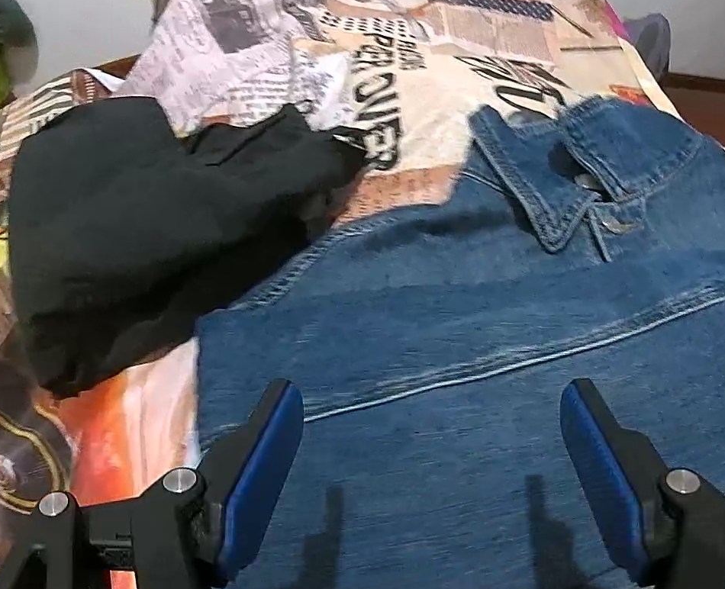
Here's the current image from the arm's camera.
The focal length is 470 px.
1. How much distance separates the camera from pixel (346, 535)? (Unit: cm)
16.8 centimeters
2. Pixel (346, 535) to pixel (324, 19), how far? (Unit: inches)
22.9 inches
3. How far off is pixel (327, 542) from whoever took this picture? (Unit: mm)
169 millimeters
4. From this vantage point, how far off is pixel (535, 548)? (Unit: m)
0.147 meters
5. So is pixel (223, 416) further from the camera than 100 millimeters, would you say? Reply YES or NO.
YES
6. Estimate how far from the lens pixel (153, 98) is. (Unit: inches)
16.3 inches
